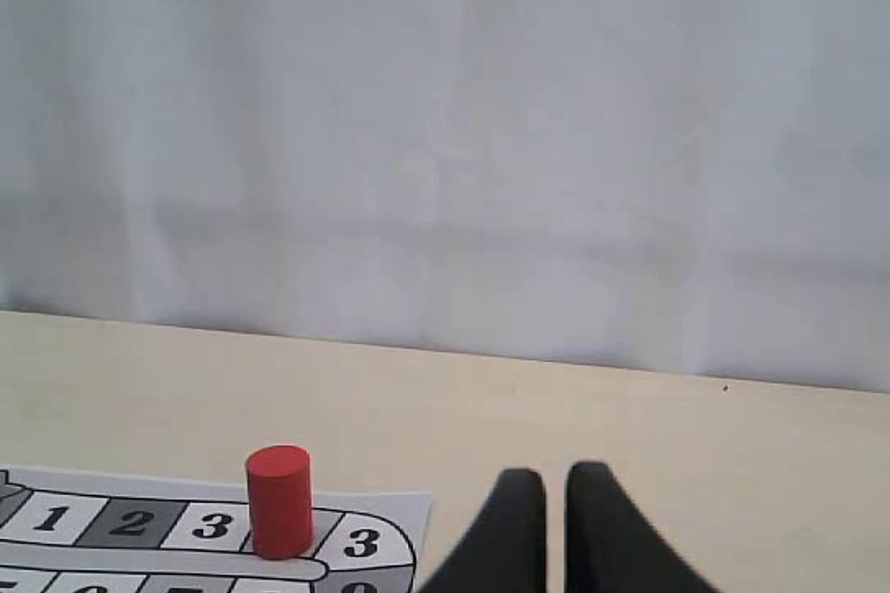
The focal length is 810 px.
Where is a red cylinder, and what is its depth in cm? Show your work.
Pixel: (279, 467)
Opposite edges: (276, 446), (283, 557)
Size in the image = sqrt((283 - 276)**2 + (557 - 446)**2) = 111 px
Physical size ~ 6.3 cm
Depth = focal length * physical size / size in the image = 810 * 6.3 / 111 = 46.0 cm
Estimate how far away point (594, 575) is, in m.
0.084
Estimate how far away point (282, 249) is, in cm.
72.1
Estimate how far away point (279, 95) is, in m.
0.666
